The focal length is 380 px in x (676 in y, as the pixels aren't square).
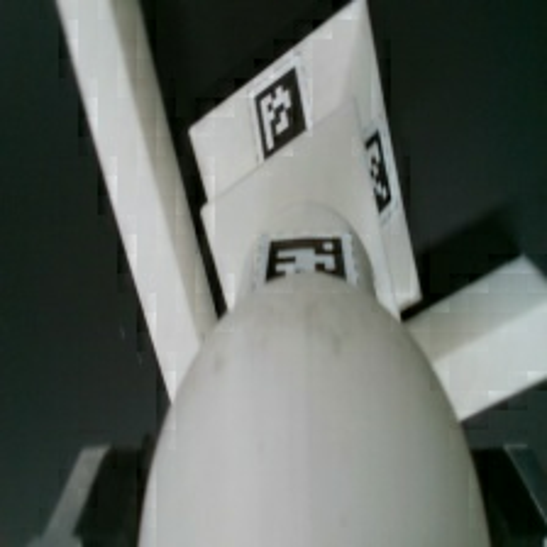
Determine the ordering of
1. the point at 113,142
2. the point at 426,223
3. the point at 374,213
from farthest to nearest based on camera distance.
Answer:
1. the point at 426,223
2. the point at 113,142
3. the point at 374,213

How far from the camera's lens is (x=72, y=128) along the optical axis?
196mm

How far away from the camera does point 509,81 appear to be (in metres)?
0.181

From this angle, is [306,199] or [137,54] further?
[137,54]

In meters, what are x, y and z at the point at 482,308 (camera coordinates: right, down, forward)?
(0.098, 0.011, 0.186)

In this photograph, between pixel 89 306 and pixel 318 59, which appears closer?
pixel 318 59

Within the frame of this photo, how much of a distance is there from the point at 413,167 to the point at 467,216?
31mm

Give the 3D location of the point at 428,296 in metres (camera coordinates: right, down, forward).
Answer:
(0.079, 0.008, 0.202)

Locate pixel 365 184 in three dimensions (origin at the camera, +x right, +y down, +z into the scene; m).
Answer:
(0.030, -0.017, 0.134)

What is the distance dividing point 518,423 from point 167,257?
19.0cm

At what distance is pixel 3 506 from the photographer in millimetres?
244

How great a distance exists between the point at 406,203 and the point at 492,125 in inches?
1.71

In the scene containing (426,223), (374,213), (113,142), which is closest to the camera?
(374,213)

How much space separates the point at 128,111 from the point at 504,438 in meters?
0.212

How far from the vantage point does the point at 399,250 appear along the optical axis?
0.615 feet

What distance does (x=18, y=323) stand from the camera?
8.59 inches

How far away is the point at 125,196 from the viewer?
17.4 cm

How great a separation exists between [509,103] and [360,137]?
98 mm

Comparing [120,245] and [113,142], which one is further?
[120,245]

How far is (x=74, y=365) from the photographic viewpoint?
222 millimetres

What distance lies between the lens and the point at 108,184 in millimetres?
174

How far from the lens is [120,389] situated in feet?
0.732

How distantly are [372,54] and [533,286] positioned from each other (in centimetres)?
9.7
